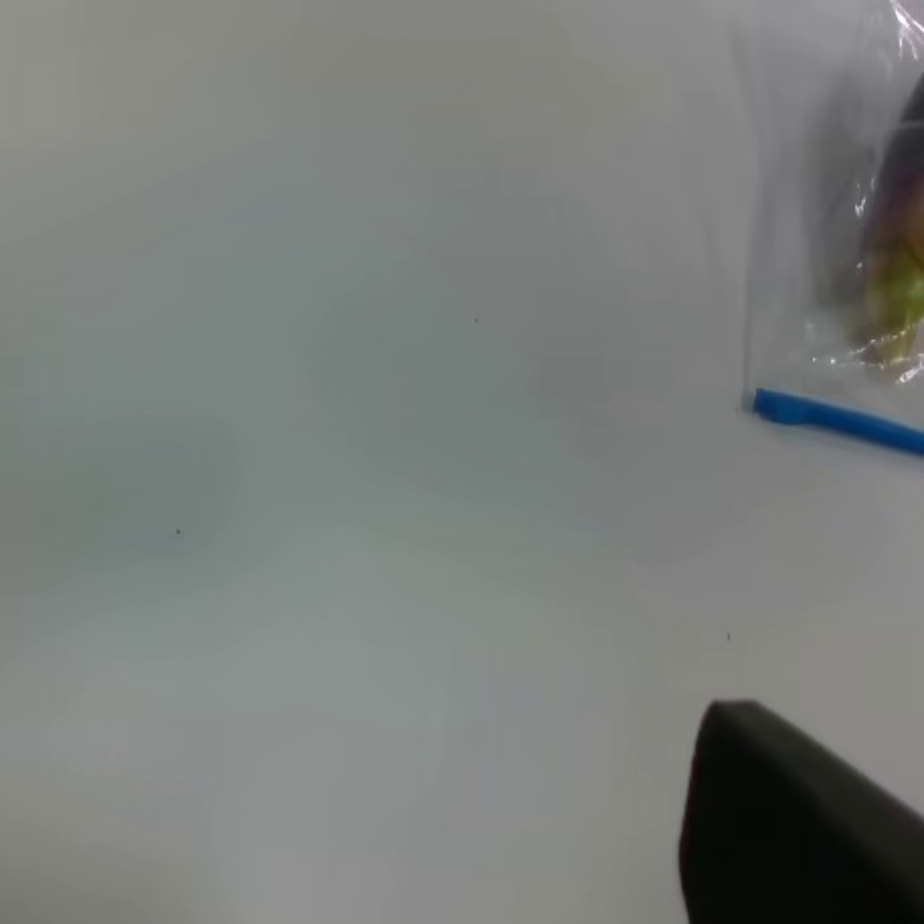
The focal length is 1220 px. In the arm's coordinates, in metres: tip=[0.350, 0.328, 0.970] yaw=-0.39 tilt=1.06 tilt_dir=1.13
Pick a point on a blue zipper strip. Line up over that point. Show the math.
Blue zipper strip: at (787, 409)
Going straight down, the gripper lands: below the picture
Error right in the picture ≈ 0.197 m
Error up in the picture ≈ 0.246 m
Picture right, in the arm's axes = (cos(yaw), sin(yaw)) = (cos(-0.39), sin(-0.39)) = (0.925, -0.380)
Picture up, in the arm's axes = (-sin(yaw), cos(yaw)) = (0.380, 0.925)
Move = error right × picture right + error up × picture up = 0.197 × (0.925, -0.380) + 0.246 × (0.380, 0.925) = (0.276, 0.153) m
Goal = tip + move = (0.350, 0.328) + (0.276, 0.153) = (0.626, 0.481) m
Length of the move = √(0.276² + 0.153²) = 0.316 m
Lined up already (within 0.02 m)? 0.316 ≥ 0.02, so no
